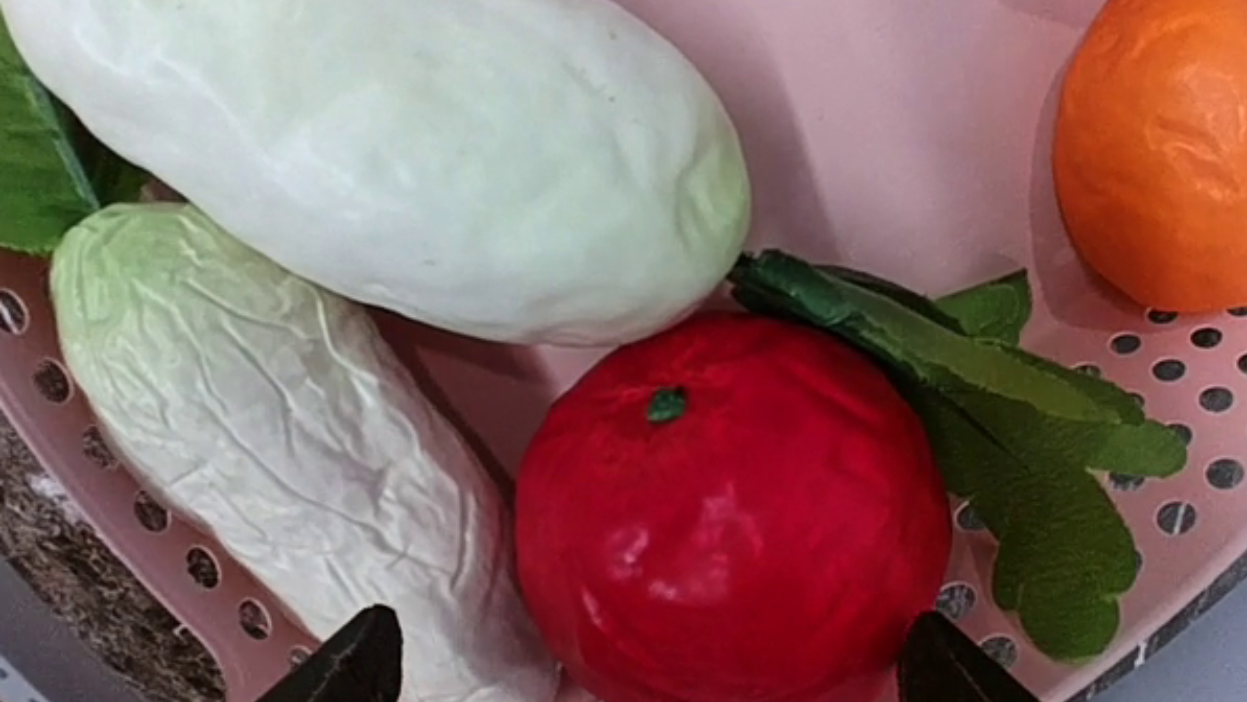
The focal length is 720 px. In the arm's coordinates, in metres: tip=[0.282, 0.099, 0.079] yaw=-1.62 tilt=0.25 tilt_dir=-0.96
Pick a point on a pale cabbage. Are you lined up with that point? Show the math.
Pale cabbage: pixel (272, 416)
Going straight down, the gripper lands at: (651, 655)
Offset right in the picture ≈ -0.053 m
Offset up in the picture ≈ 0.032 m
Picture right, in the arm's axes = (cos(yaw), sin(yaw)) = (cos(-1.62), sin(-1.62)) = (-0.049, -0.999)
Picture up, in the arm's axes = (-sin(yaw), cos(yaw)) = (0.999, -0.049)
Move = offset right * picture right + offset up * picture up = -0.053 * (-0.049, -0.999) + 0.032 * (0.999, -0.049) = (0.035, 0.051) m
New position = tip + move = (0.282, 0.099) + (0.035, 0.051) = (0.317, 0.150) m
Distance to move = sqrt(0.035^2 + 0.051^2) = 0.062 m
Lined up (within 0.02 m)? 0.062 >= 0.02, so no
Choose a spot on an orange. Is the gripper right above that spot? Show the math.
Orange: pixel (1191, 134)
Going straight down, the gripper lands at: (651, 655)
Offset right in the picture ≈ 0.109 m
Offset up in the picture ≈ 0.074 m
Picture right, in the arm's axes = (cos(yaw), sin(yaw)) = (cos(-1.62), sin(-1.62)) = (-0.049, -0.999)
Picture up, in the arm's axes = (-sin(yaw), cos(yaw)) = (0.999, -0.049)
Move = offset right * picture right + offset up * picture up = 0.109 * (-0.049, -0.999) + 0.074 * (0.999, -0.049) = (0.069, -0.113) m
New position = tip + move = (0.282, 0.099) + (0.069, -0.113) = (0.351, -0.014) m
Distance to move = sqrt(0.069^2 + (-0.113)^2) = 0.132 m
Lined up (within 0.02 m)? 0.132 >= 0.02, so no
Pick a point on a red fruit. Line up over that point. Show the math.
Red fruit: pixel (732, 521)
Going straight down, the gripper lands at: (651, 655)
Offset right in the picture ≈ 0.012 m
Offset up in the picture ≈ 0.022 m
Picture right, in the arm's axes = (cos(yaw), sin(yaw)) = (cos(-1.62), sin(-1.62)) = (-0.049, -0.999)
Picture up, in the arm's axes = (-sin(yaw), cos(yaw)) = (0.999, -0.049)
Move = offset right * picture right + offset up * picture up = 0.012 * (-0.049, -0.999) + 0.022 * (0.999, -0.049) = (0.021, -0.013) m
New position = tip + move = (0.282, 0.099) + (0.021, -0.013) = (0.303, 0.086) m
Distance to move = sqrt(0.021^2 + (-0.013)^2) = 0.025 m
Already lined up (within 0.02 m)? 0.025 >= 0.02, so no
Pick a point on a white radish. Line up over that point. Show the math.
White radish: pixel (377, 82)
Going straight down, the gripper lands at: (651, 655)
Offset right in the picture ≈ -0.030 m
Offset up in the picture ≈ 0.079 m
Picture right, in the arm's axes = (cos(yaw), sin(yaw)) = (cos(-1.62), sin(-1.62)) = (-0.049, -0.999)
Picture up, in the arm's axes = (-sin(yaw), cos(yaw)) = (0.999, -0.049)
Move = offset right * picture right + offset up * picture up = -0.030 * (-0.049, -0.999) + 0.079 * (0.999, -0.049) = (0.080, 0.026) m
New position = tip + move = (0.282, 0.099) + (0.080, 0.026) = (0.362, 0.125) m
Distance to move = sqrt(0.080^2 + 0.026^2) = 0.084 m
Already lined up (within 0.02 m)? 0.084 >= 0.02, so no
